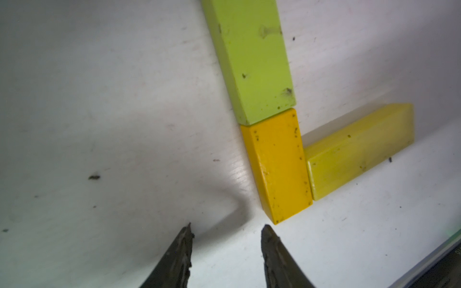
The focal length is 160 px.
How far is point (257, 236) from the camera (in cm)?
11.3
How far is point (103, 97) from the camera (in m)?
0.073
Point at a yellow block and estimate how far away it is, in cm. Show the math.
Location: (364, 144)
Endpoints: (348, 125), (371, 167)
Size in pixels = √((371 − 348)² + (167 − 125)²) = 48 px
Physical size ≈ 3.1 cm
Distance from the camera = focal length × physical size / size in pixels = 160 × 3.1 / 48 = 10.3 cm
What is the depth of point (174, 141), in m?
0.085
